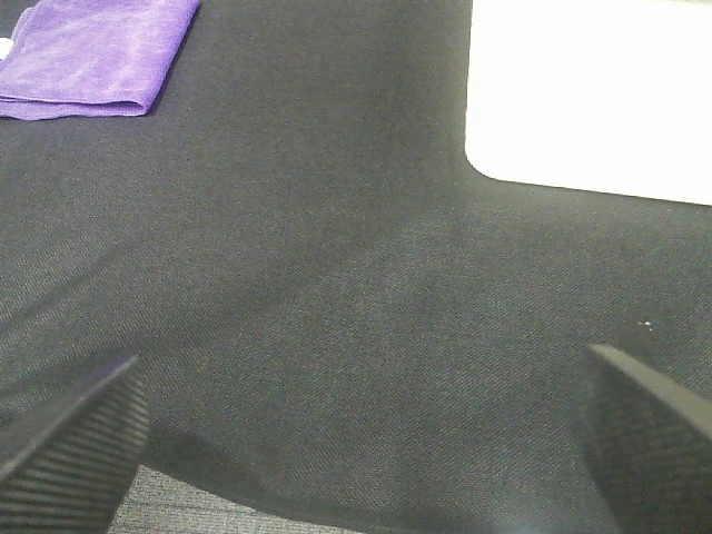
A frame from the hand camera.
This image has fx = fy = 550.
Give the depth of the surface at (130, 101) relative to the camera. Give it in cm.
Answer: Close to 47.7 centimeters.
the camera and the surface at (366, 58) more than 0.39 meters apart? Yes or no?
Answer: yes
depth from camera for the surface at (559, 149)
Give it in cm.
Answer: Roughly 42.2 centimeters.
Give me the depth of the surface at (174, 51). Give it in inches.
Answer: That's 20.2 inches.
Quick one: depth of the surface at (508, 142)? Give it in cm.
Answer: About 42.8 centimeters from the camera.
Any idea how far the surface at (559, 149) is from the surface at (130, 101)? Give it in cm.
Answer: Around 35.2 centimeters.
